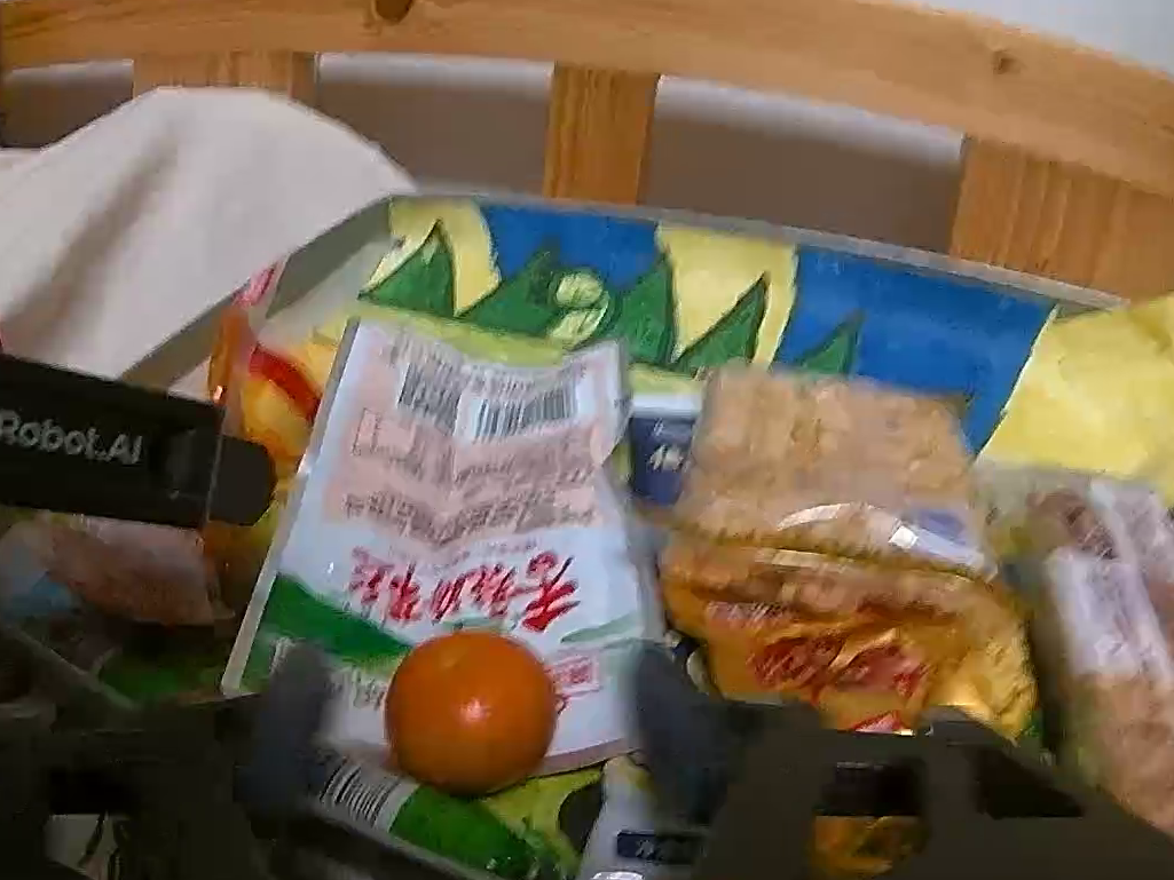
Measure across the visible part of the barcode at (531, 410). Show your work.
Real span ≈ 3.2 cm
Opposite edges: (474, 424), (574, 401)
Apparent span = √((574 - 474)² + (424 - 401)²) = 103 px
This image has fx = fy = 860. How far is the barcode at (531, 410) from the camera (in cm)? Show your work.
Depth = focal length · real span / apparent span = 860 · 3.2 / 103 = 26.7 cm
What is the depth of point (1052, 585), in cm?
15.8
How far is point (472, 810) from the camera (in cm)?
14.5
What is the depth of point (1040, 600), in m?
0.16
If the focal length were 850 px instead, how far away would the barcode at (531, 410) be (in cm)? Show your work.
Depth = focal length · real span / apparent span = 850 · 3.2 / 103 = 26.4 cm
